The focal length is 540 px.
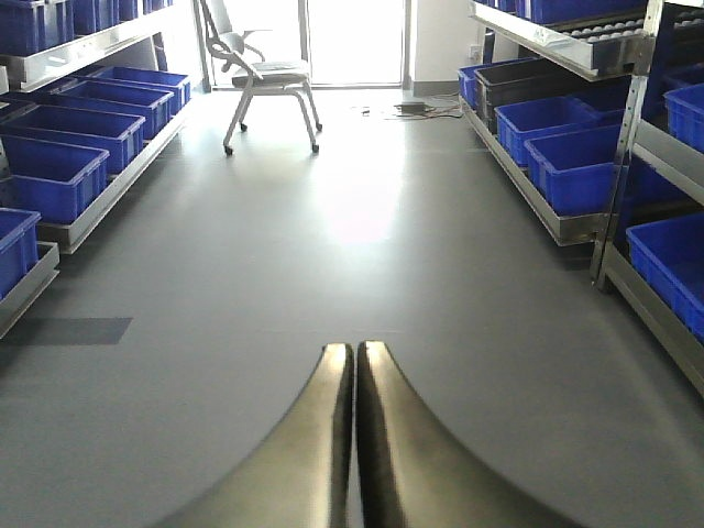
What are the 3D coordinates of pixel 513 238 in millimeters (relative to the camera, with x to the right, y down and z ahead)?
(647, -32, 2198)

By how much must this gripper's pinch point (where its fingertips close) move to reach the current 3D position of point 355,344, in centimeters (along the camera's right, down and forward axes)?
(1.1, 26.6, 151.4)

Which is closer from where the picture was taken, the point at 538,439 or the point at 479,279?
the point at 538,439

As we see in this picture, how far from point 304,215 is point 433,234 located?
60.2cm

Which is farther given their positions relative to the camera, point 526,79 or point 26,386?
point 526,79

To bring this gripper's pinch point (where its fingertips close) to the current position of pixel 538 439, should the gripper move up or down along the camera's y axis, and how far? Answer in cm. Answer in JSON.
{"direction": "down", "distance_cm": 42.9}

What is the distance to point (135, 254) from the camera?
217.0cm

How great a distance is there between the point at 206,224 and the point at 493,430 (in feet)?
5.09

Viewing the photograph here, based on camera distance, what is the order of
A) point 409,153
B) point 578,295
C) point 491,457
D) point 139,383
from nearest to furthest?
point 491,457 < point 139,383 < point 578,295 < point 409,153

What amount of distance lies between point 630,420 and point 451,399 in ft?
1.41

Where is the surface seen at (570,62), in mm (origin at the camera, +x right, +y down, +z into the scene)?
(683, -578, 1723)

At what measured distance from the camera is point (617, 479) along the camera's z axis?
1195mm

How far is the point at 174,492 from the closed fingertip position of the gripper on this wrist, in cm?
126.0

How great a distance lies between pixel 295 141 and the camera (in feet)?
11.20

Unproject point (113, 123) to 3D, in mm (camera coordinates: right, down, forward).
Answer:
(-1107, -570, 2551)

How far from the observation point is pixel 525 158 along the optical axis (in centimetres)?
221.4

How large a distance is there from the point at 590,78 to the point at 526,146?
1.480ft

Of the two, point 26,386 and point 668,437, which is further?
point 26,386

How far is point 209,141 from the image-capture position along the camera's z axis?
3.41 metres

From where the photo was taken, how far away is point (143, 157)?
8.482 ft

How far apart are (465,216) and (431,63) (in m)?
2.31

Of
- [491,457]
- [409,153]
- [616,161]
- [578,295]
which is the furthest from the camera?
[409,153]

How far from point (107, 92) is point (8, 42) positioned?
1367 mm

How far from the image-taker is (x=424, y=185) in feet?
8.93

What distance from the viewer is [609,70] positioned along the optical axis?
160.4 centimetres

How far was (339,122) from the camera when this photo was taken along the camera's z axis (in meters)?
3.75

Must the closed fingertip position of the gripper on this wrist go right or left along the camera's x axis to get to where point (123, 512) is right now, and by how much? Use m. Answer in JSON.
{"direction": "left", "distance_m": 0.484}
